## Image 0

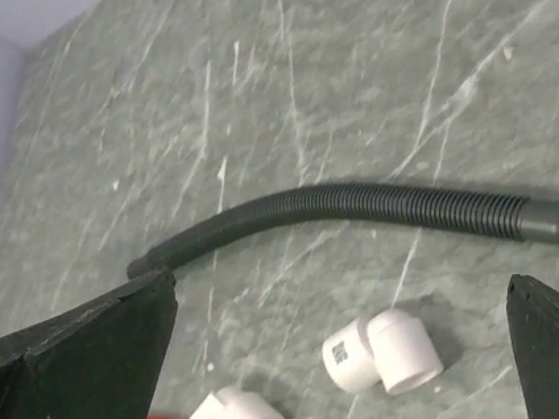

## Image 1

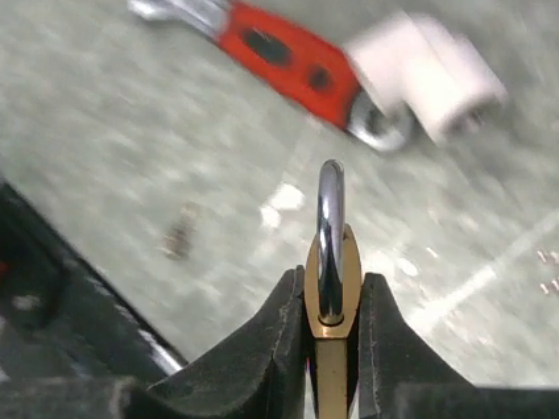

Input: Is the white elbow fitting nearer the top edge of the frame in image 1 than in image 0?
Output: yes
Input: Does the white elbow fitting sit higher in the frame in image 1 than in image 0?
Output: yes
